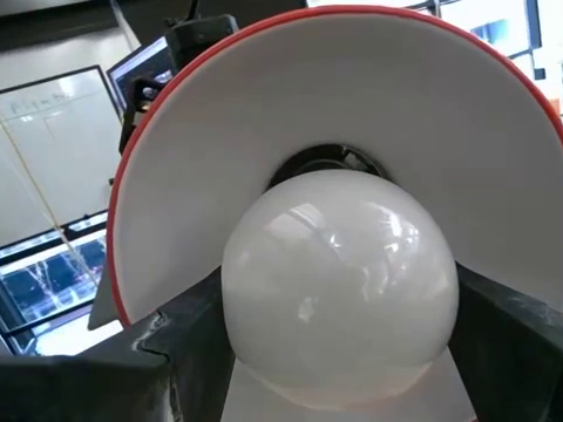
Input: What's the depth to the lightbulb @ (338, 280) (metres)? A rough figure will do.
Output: I'd estimate 0.07 m.
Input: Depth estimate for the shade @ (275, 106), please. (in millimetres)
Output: About 105 mm from the camera.
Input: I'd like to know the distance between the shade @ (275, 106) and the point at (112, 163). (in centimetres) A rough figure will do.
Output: That's roughly 301 cm.
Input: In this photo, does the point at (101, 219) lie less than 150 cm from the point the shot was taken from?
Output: No
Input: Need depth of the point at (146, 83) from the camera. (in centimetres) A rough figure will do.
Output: Depth: 26 cm.
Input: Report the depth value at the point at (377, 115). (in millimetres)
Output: 105 mm from the camera.
